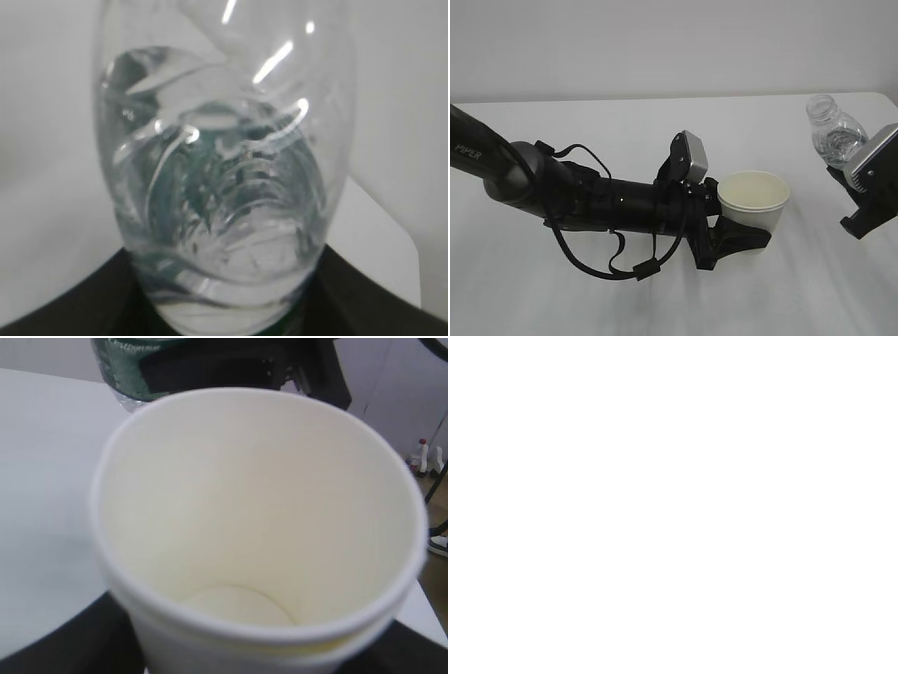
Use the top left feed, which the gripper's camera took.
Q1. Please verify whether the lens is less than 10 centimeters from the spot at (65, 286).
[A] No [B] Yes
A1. A

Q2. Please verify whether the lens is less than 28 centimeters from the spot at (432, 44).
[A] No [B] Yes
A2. A

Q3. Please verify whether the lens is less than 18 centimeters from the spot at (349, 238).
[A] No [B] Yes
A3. A

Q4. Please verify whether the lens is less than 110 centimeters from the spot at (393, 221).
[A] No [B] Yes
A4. B

